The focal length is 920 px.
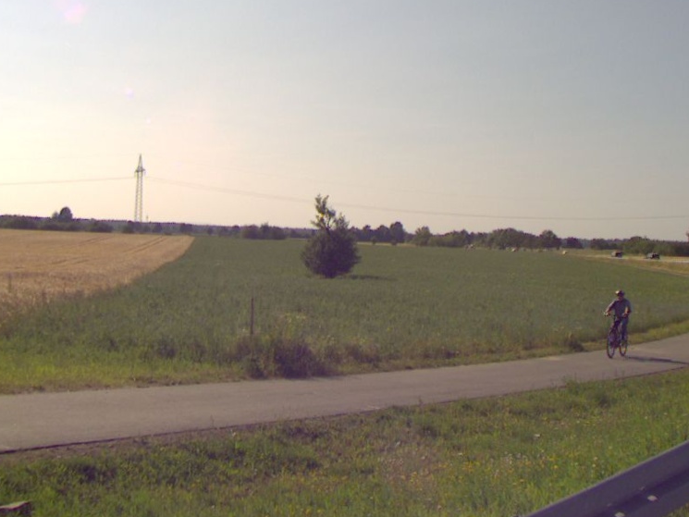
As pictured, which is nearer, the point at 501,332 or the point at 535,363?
the point at 535,363

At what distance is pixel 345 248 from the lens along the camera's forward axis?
248 feet

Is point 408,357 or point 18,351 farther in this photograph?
point 408,357

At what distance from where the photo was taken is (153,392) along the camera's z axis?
12.4 meters

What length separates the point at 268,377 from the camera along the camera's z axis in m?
15.3

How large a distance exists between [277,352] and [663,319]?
26.9m

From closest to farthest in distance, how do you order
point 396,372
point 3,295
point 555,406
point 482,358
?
point 555,406
point 396,372
point 482,358
point 3,295

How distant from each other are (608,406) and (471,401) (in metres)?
3.07

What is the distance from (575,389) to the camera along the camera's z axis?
15.7 metres

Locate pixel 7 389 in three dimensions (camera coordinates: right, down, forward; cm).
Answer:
(-439, 166, 1159)

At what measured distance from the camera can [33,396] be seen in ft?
37.0

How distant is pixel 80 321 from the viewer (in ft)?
63.1

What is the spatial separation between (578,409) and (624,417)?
0.76 metres

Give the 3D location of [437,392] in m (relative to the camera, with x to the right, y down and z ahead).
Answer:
(1.42, 2.01, 14.68)

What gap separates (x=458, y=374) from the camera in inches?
705

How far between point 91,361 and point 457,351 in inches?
387

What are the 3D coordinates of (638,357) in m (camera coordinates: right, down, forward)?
(7.40, 2.40, 24.58)

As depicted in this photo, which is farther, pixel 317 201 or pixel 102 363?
pixel 317 201

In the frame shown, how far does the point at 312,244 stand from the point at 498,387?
2387 inches

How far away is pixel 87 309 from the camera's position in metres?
21.7

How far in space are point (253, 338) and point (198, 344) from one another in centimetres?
118

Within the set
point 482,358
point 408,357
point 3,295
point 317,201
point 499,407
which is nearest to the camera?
point 499,407

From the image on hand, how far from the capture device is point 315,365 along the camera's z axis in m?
16.5
